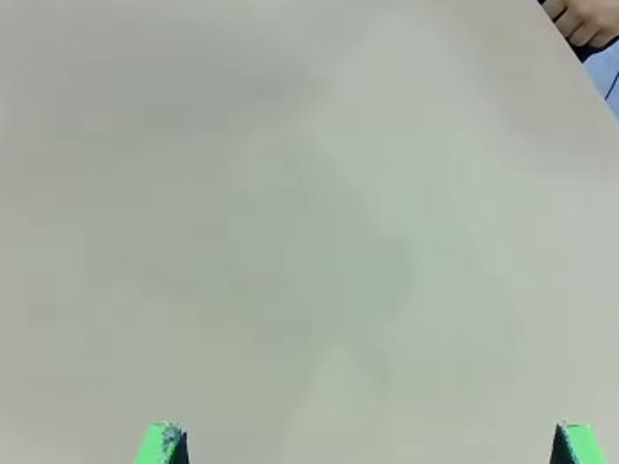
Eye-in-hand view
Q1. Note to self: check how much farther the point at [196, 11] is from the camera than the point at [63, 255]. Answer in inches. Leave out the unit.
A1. 3.7

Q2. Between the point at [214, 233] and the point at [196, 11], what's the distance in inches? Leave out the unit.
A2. 6.6

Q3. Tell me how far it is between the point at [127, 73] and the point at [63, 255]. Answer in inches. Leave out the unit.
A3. 4.9

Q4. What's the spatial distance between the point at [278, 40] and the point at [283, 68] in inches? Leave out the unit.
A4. 1.0

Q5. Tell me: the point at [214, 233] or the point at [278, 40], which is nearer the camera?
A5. point at [214, 233]

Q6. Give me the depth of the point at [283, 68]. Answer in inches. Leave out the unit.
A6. 16.3

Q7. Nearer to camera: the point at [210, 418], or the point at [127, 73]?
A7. point at [210, 418]

